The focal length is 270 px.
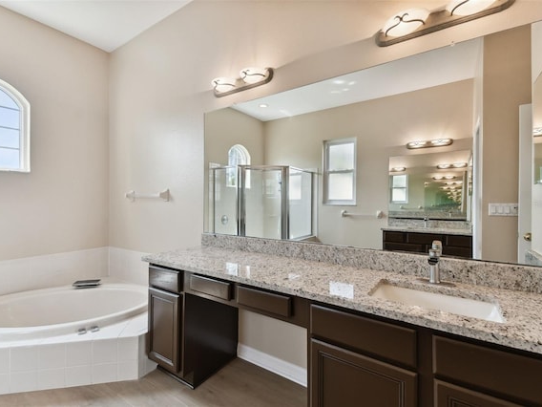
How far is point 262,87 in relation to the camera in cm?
206

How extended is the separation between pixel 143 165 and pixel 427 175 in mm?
2626

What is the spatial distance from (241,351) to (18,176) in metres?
2.68

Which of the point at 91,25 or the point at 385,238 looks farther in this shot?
the point at 91,25

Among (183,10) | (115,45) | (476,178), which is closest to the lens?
(476,178)

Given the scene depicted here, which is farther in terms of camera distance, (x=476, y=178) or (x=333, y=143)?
(x=333, y=143)

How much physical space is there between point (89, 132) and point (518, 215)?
12.5 ft

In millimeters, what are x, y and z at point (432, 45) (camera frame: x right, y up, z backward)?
(849, 832, -1449)

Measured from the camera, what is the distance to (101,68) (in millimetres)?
3160

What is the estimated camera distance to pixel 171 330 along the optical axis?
1815mm

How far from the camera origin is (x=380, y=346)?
1057 millimetres

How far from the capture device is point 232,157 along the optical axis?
7.45ft

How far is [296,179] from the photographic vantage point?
77.7 inches

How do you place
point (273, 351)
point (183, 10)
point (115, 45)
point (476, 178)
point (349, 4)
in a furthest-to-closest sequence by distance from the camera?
point (115, 45) > point (183, 10) > point (273, 351) > point (349, 4) > point (476, 178)

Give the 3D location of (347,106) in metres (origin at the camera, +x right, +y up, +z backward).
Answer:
(0.49, 0.63, -1.76)

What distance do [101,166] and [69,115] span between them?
63 cm

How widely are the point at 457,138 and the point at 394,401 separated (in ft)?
4.14

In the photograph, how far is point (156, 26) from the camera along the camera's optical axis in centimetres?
272

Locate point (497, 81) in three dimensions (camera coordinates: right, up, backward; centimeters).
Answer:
(106, 57, -130)

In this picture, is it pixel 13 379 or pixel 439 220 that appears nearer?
pixel 439 220

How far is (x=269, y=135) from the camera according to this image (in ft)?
6.77

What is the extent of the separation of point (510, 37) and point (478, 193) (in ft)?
2.37

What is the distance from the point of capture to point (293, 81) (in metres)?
1.91
